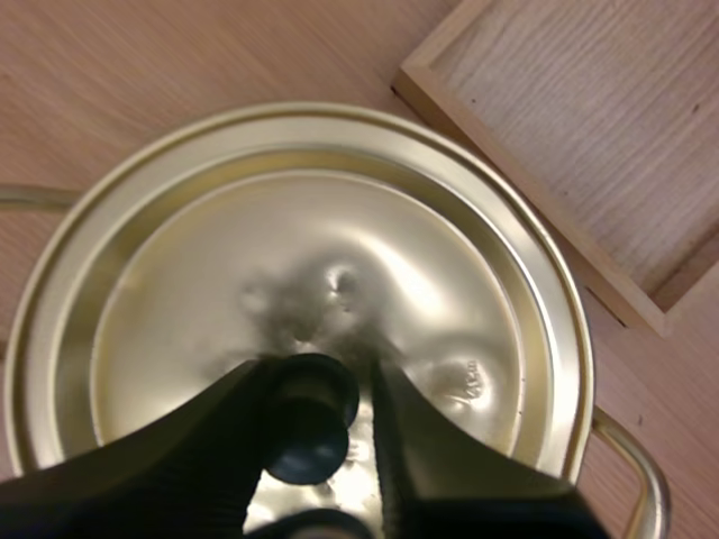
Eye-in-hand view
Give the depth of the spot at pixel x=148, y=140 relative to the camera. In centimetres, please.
around 19.0 cm
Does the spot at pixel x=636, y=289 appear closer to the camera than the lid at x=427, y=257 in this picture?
no
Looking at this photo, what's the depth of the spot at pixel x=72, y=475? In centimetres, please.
around 6.6 cm
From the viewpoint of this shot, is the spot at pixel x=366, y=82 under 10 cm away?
no
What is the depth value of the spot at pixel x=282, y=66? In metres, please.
around 0.190 m
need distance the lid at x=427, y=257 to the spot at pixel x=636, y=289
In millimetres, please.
around 106 mm
